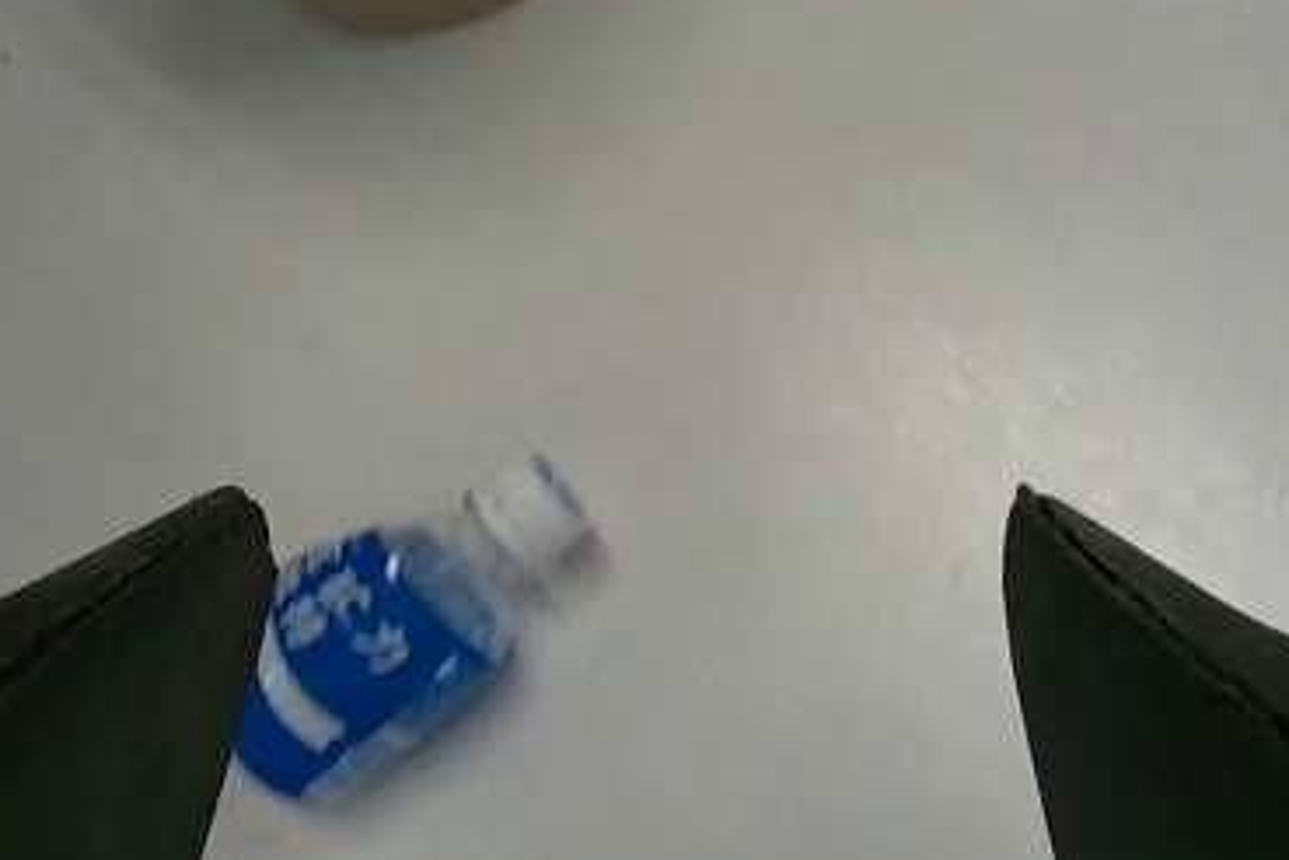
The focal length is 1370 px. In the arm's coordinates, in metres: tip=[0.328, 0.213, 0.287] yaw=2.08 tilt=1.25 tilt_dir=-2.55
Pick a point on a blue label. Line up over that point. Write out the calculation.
Blue label: pixel (361, 665)
Going straight down, the gripper lands at: (892, 742)
Gap right in the picture ≈ -0.138 m
Gap up in the picture ≈ 0.017 m
Picture right, in the arm's axes = (cos(yaw), sin(yaw)) = (cos(2.08), sin(2.08)) = (-0.487, 0.873)
Picture up, in the arm's axes = (-sin(yaw), cos(yaw)) = (-0.873, -0.487)
Move = gap right × picture right + gap up × picture up = -0.138 × (-0.487, 0.873) + 0.017 × (-0.873, -0.487) = (0.052, -0.129) m
Goal = tip + move = (0.328, 0.213) + (0.052, -0.129) = (0.380, 0.084) m
Distance to move = √(0.052² + (-0.129)²) = 0.139 m
Already lined up (within 0.02 m)? 0.139 ≥ 0.02, so no
